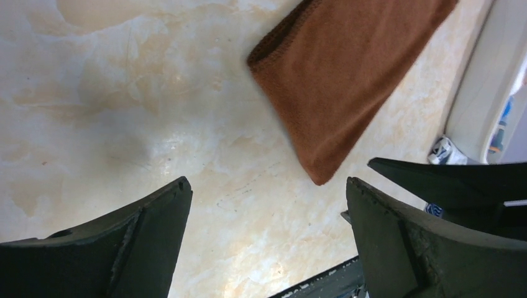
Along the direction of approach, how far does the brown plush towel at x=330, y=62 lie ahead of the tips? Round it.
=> About 5 inches.
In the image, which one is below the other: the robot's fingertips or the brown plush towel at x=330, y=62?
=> The robot's fingertips.
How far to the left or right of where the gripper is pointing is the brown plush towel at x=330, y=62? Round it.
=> Right: 2 inches.
